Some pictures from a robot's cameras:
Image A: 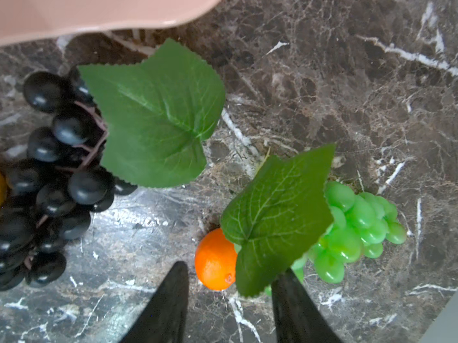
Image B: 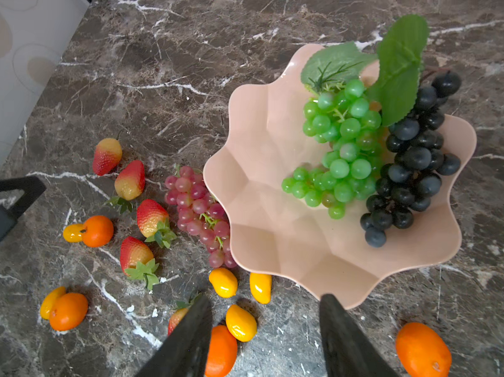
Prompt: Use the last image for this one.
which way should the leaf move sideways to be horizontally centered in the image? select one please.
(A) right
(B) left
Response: B

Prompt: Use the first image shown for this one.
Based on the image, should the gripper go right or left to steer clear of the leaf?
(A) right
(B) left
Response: A

